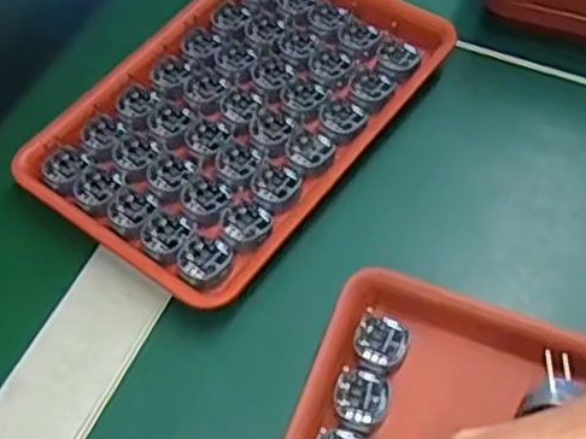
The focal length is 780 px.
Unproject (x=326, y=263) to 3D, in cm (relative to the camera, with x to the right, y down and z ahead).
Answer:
(1.7, 2.3, 41.6)

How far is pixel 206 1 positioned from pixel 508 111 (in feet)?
0.65

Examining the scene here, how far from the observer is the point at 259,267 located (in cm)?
40.5

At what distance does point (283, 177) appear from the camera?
43.0 cm

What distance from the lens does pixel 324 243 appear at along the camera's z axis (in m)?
0.42

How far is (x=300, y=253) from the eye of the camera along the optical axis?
0.42m

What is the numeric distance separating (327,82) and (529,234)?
145mm

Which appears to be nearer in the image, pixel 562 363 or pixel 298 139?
pixel 562 363

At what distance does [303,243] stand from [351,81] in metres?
0.11

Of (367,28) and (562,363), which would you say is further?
(367,28)

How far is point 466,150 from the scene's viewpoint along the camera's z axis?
1.472 ft

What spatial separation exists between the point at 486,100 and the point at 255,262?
6.95 inches

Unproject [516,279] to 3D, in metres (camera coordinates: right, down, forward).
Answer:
(0.115, 0.031, 0.410)

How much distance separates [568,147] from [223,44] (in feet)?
0.71

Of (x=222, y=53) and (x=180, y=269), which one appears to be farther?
(x=222, y=53)

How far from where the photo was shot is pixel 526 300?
406 millimetres

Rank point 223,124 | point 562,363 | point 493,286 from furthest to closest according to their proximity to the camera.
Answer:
point 223,124, point 493,286, point 562,363

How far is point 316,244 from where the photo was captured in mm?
418

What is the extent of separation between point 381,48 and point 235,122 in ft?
0.34

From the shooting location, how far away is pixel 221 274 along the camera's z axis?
15.66 inches

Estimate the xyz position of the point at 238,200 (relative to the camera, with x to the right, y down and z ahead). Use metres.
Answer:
(-0.030, -0.010, 0.422)

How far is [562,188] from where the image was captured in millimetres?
436

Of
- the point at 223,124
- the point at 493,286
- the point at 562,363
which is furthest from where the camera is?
the point at 223,124
